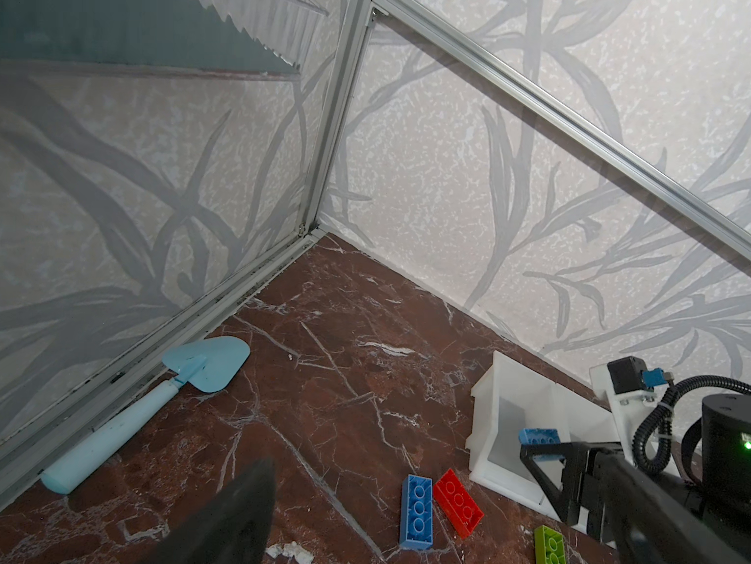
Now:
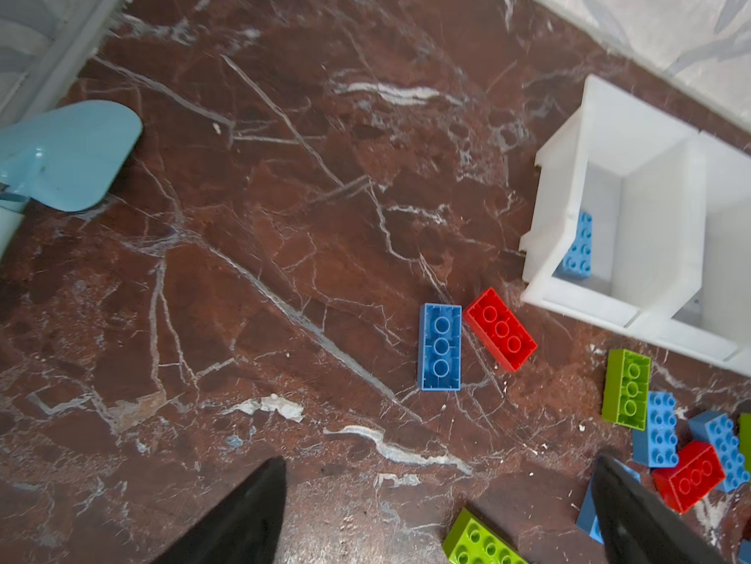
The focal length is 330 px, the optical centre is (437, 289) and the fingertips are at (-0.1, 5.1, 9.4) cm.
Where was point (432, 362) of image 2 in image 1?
[412, 520]
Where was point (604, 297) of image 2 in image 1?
[522, 479]
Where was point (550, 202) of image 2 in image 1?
[481, 414]
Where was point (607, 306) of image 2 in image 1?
[524, 485]
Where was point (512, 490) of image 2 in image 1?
out of view
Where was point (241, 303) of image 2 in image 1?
[283, 466]
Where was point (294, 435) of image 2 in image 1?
out of view
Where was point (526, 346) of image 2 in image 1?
[476, 515]
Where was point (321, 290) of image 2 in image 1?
[337, 463]
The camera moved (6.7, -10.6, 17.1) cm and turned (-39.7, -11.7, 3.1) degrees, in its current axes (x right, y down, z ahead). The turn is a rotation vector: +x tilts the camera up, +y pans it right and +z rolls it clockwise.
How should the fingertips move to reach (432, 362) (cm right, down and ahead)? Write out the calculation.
Same point in image 1: (412, 520)
Lens distortion: small, but non-square pixels can throw off triangulation
Depth ≈ 26.8 cm
Right of the camera ≈ -0.4 cm
Down from the camera ≈ 5.5 cm
From the fingertips = (right, down, depth) − fingertips = (-0.4, 5.5, 26.8) − (-0.1, 5.1, 9.4) = (-0.3, 0.4, 17.4) cm
Would closing now pinch that exact spot? no
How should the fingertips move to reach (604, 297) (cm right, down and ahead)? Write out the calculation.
Same point in image 1: (522, 479)
Lens distortion: small, but non-square pixels can throw off triangulation
Depth ≈ 28.7 cm
Right of the camera = (x − centre x) × depth / focal length = (604 − 437) × 28.7 / 330 = 14.5 cm
Down from the camera = (y − centre y) × depth / focal length = (297 − 289) × 28.7 / 330 = 0.7 cm
From the fingertips = (right, down, depth) − fingertips = (14.5, 0.7, 28.7) − (-0.1, 5.1, 9.4) = (14.6, -4.4, 19.3) cm
Would closing now pinch that exact spot? no
